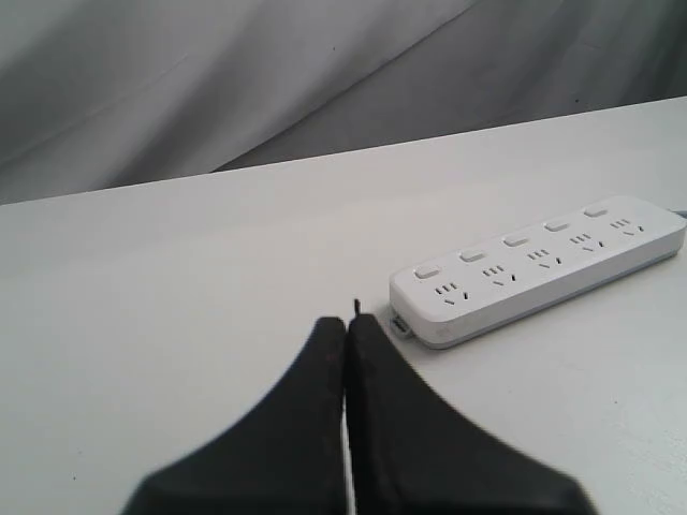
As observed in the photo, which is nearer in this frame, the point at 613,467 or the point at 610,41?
the point at 613,467

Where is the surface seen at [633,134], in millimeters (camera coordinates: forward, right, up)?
(650, 356, 121)

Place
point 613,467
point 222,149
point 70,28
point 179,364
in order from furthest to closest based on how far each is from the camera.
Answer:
point 222,149 > point 70,28 > point 179,364 > point 613,467

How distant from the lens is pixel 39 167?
2.888 ft

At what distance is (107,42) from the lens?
81.9cm

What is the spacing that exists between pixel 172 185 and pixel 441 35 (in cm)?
62.2

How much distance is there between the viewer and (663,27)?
3.497 feet

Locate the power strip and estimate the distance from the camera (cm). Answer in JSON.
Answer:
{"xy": [537, 267], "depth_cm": 38.9}

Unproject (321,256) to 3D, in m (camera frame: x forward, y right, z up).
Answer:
(0.484, -0.018, -0.021)

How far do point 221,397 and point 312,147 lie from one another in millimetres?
736

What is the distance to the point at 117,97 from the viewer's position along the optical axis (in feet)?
2.833

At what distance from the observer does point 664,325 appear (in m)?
0.374

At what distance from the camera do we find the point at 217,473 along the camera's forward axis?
6.1cm

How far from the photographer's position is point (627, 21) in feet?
3.459

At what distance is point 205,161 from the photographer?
0.972m

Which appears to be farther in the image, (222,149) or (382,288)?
(222,149)

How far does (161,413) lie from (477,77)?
92.4cm

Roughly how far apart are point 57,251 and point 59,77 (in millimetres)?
412
